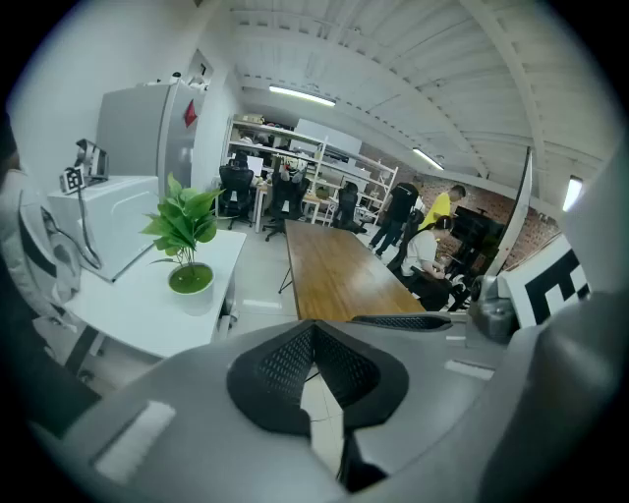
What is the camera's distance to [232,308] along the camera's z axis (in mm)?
1159

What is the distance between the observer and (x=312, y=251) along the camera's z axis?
80.2 centimetres

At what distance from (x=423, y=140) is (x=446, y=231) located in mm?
3790

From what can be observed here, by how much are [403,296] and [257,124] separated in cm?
361.1

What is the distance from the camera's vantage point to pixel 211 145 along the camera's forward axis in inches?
74.03

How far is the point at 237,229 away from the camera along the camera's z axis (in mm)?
2413

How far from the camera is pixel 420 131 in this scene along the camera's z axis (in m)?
2.768

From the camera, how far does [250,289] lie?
1425 millimetres

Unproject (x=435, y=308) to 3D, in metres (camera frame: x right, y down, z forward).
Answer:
(1.356, 0.663, 1.330)

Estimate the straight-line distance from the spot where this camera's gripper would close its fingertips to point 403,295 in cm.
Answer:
74.5

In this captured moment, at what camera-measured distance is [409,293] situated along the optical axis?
705mm

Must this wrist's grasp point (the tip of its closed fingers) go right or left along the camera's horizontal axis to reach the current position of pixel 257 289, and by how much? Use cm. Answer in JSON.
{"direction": "left", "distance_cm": 60.8}

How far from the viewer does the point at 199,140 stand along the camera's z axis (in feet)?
4.527

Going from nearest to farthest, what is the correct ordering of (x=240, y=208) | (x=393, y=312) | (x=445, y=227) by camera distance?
(x=393, y=312)
(x=445, y=227)
(x=240, y=208)

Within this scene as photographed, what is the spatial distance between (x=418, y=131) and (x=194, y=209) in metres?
4.960

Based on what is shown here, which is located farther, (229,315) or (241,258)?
(241,258)

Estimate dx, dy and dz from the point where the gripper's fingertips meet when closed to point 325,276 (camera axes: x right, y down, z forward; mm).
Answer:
(40, 64, 537)

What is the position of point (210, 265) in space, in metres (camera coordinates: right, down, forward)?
(-0.365, 0.055, 0.458)

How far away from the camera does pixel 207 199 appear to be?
9.59 inches

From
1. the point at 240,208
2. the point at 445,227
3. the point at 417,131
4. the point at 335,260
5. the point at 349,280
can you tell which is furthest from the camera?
the point at 417,131

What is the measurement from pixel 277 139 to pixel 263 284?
3297mm

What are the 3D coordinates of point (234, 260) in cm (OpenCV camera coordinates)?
(-30.4, 4.1, 52.1)

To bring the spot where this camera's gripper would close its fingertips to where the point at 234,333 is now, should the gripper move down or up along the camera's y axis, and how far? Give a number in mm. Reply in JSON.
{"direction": "down", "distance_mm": 601}

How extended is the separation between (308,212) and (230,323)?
3.057 meters

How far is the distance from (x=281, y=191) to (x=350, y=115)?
324.1cm

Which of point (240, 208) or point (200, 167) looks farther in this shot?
point (240, 208)

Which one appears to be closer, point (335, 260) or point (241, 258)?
point (335, 260)
